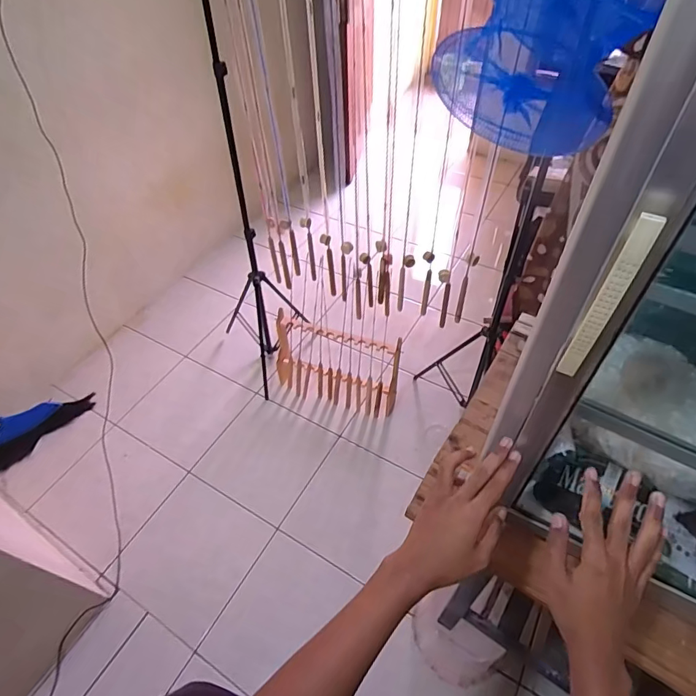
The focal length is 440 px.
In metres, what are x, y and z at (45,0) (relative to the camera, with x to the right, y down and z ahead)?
(-0.827, -0.945, 1.219)

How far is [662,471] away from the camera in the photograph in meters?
0.56

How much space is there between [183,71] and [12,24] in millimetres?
794

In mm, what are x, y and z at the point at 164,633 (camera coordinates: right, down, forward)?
(-531, 824, 1244)

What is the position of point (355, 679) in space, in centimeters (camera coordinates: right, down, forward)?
(0.7, 30.1, 39.4)

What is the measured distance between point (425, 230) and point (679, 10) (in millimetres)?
959

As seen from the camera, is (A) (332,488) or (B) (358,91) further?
(A) (332,488)

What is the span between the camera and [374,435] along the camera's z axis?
5.427 feet

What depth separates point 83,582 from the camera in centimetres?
123.3

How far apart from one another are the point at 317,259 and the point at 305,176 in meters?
0.27

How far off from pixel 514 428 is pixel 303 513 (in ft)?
3.75

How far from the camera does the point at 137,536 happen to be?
143.1 centimetres

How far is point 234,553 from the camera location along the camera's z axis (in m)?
1.39

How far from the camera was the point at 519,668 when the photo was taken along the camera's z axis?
3.778 ft

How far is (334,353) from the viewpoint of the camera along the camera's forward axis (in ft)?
5.28

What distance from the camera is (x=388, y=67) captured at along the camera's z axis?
921 mm

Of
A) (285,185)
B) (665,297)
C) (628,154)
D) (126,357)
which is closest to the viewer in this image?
(628,154)

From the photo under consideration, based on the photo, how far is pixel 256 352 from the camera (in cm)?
189.8

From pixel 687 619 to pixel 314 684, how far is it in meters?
0.48

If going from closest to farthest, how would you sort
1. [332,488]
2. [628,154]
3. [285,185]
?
[628,154]
[285,185]
[332,488]

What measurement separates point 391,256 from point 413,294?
15.5 centimetres

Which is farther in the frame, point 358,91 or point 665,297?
point 358,91
